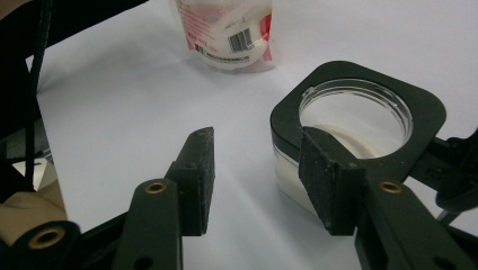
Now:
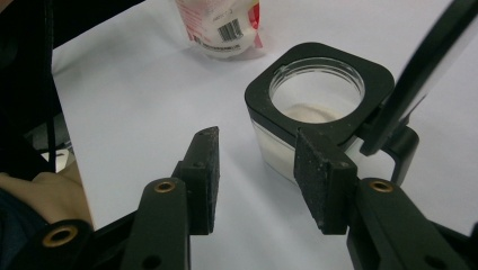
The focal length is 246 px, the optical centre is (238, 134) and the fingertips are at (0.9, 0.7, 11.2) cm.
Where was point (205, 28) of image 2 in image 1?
[213, 37]
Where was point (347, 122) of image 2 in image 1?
[399, 158]
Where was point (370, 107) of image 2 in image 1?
[422, 141]
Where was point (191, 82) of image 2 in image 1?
[192, 95]
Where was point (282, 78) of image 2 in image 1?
[309, 100]
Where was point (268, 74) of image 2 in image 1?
[296, 96]
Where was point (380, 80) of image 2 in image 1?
[429, 109]
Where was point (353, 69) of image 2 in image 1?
[393, 93]
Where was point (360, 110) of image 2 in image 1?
[410, 145]
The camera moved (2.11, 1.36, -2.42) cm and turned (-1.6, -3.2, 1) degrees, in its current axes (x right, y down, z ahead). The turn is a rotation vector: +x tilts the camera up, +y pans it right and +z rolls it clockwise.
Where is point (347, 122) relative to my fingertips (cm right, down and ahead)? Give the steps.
Same point in image 1: (399, 158)
Lens distortion: small
Corrected for the turn = (399, 158) rotated by (1.6, 3.2, -1) degrees = (419, 149)
Shift in x = 419 - 347 = 72 px
Pixels from centre = 419 - 238 = 181 px
Depth = (focal length * move right - pixels from centre * move ahead) / shift = (246 * 2.11 - 181 * (-2.42)) / 72 = (519.06 - (-438.02)) / 72 = 957.08 / 72 = 13.3 cm
Right of the camera = (x - centre x) * depth / focal length = (347 - 238) * 13.3 / 246 = 5.9 cm
Down from the camera = (y - centre y) * depth / focal length = (122 - 134) * 13.3 / 246 = -0.6 cm
From the fingertips = (right, down, depth) - fingertips = (5.9, -0.6, 13.3) - (0.9, 0.7, 11.2) = (5.0, -1.3, 2.1) cm
If I closed now, would that point be between the fingertips? no
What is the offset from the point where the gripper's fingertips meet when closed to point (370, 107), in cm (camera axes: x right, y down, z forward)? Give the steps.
Same point in image 1: (422, 141)
Lens distortion: small
Corrected for the turn = (422, 141) rotated by (1.6, 3.2, -1) degrees = (444, 131)
Shift in x = 444 - 370 = 74 px
Pixels from centre = 444 - 238 = 206 px
Depth = (focal length * move right - pixels from centre * move ahead) / shift = (246 * 2.11 - 206 * (-2.42)) / 74 = (519.06 - (-498.52)) / 74 = 1017.58 / 74 = 13.8 cm
Right of the camera = (x - centre x) * depth / focal length = (370 - 238) * 13.8 / 246 = 7.4 cm
Down from the camera = (y - centre y) * depth / focal length = (107 - 134) * 13.8 / 246 = -1.5 cm
From the fingertips = (right, down, depth) - fingertips = (7.4, -1.5, 13.8) - (0.9, 0.7, 11.2) = (6.5, -2.2, 2.6) cm
If I closed now, would that point be between the fingertips? no
